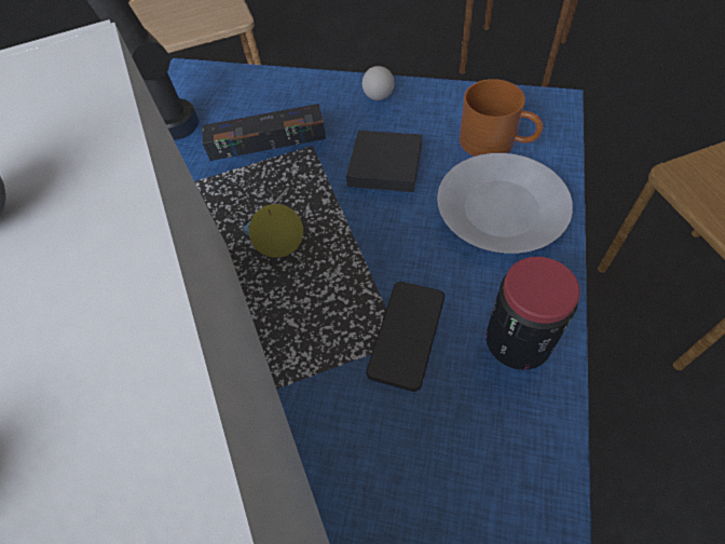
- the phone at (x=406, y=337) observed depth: 63.3 cm
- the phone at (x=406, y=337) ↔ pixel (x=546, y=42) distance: 231.4 cm
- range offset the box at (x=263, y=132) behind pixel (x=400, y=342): 19.0 cm
